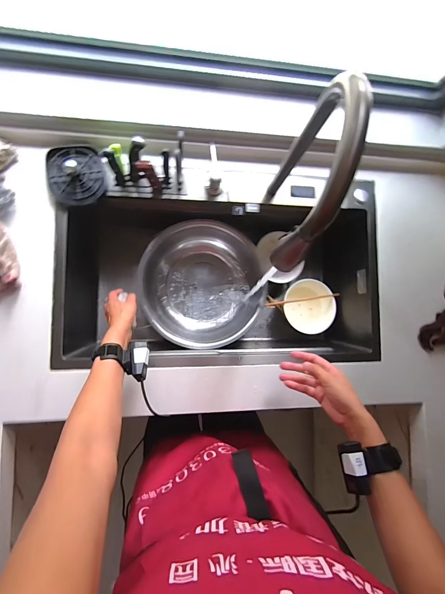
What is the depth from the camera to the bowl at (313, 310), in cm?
85.0
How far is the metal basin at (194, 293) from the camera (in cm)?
81.9
